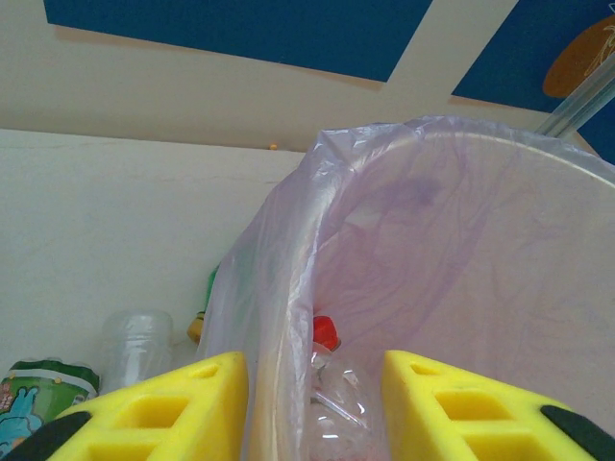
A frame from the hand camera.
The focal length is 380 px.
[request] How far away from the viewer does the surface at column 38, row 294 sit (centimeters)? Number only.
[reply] 34.8
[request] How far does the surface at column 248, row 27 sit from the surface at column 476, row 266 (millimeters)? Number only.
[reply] 367
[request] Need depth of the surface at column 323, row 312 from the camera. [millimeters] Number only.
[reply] 269
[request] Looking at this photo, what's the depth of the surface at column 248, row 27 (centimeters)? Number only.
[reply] 43.4
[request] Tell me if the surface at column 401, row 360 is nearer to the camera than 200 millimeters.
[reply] yes
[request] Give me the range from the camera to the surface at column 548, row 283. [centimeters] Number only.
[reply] 23.1
